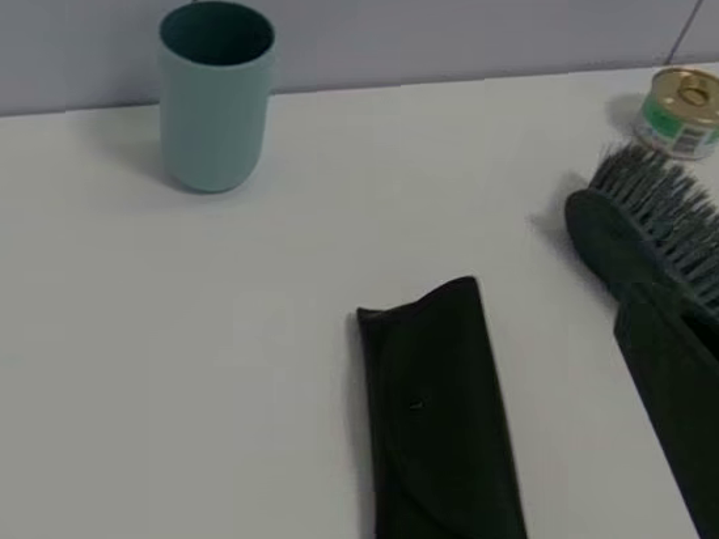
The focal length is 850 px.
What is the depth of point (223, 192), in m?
0.573
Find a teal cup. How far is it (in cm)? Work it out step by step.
Position in the image: (212, 32)
Edges: (216, 1), (216, 191)
Span in pixels = 191 − 1 = 190 px
True span ≈ 11.8 cm
Distance = focal length × true span ÷ span in pixels = 850 × 11.8 ÷ 190 = 52.8 cm
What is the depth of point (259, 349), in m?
0.492
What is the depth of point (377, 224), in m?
0.561
